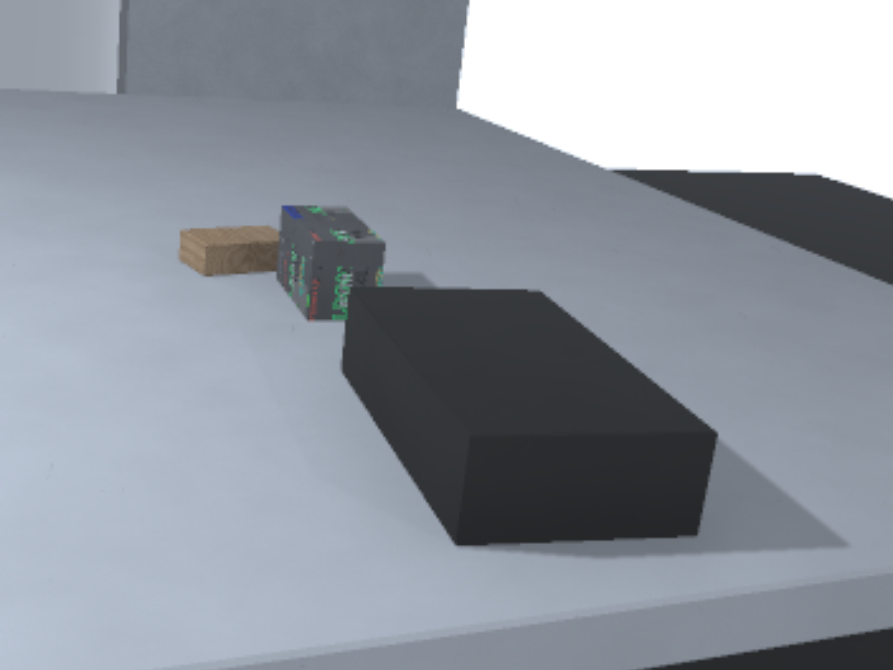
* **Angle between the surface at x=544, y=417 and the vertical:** 90°
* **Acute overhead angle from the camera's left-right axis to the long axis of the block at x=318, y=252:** 70°
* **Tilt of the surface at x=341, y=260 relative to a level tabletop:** 90°
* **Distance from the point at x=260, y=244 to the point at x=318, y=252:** 0.098 metres
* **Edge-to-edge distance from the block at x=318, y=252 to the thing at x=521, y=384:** 0.083 metres
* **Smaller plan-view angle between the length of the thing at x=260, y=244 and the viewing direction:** 52°
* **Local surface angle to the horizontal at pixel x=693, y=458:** 90°
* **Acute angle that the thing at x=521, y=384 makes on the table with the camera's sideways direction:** 72°
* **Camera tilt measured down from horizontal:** 18°
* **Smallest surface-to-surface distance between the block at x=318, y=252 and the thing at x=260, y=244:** 0.013 metres
